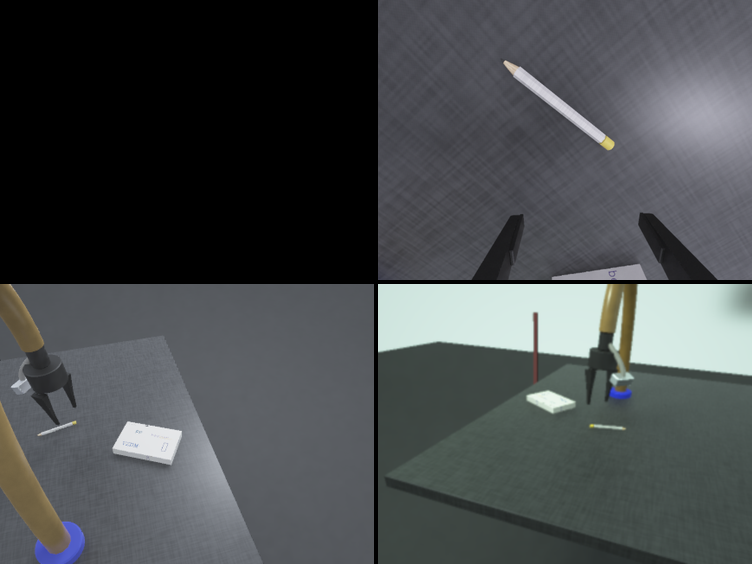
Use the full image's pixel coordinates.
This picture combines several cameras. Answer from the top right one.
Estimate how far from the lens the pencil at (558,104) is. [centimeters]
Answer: Approx. 13 centimeters.
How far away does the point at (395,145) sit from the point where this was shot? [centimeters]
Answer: Approx. 15 centimeters.
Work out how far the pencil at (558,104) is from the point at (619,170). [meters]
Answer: Approx. 0.08 meters.
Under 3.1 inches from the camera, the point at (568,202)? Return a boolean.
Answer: False
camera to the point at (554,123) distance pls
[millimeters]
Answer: Approx. 148 millimeters.
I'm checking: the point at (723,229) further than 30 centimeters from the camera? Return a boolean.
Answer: False
